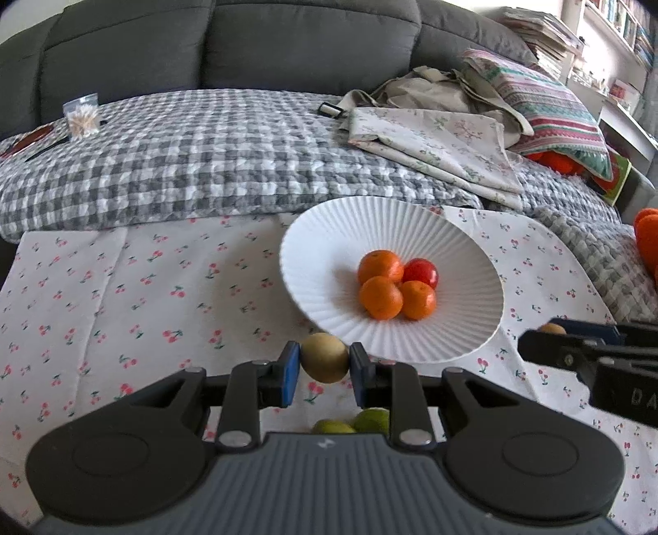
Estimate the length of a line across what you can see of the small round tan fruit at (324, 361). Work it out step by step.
True span ~ 2.4 cm
Endpoints: (324, 333), (324, 382)
Apparent span = 382 - 333 = 49 px
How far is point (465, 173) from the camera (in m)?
0.416
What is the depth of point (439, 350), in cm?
21.6
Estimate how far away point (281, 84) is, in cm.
67.8
